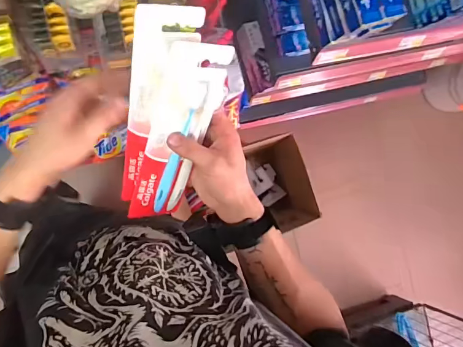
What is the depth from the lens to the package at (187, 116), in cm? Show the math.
Opposite edges: (200, 42), (158, 215)
Physical size across the view ≈ 19.7 cm
Apparent size = sqrt((200 - 158)^2 + (215 - 42)^2) = 178 px
Focal length ≈ 370 px
Depth = focal length * physical size / apparent size = 370 * 19.7 / 178 = 40.9 cm
